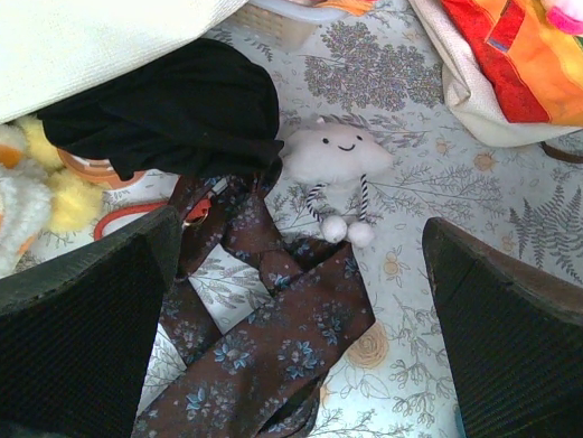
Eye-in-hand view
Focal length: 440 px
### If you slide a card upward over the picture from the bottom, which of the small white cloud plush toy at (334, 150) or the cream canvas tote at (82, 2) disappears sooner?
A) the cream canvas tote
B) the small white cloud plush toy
B) the small white cloud plush toy

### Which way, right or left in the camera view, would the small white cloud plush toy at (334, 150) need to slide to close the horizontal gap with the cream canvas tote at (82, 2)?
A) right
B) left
B) left

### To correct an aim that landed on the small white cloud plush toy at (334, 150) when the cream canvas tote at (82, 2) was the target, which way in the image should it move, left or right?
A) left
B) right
A) left

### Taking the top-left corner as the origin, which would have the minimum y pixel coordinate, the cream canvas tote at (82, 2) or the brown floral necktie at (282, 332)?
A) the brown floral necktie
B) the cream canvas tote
B) the cream canvas tote

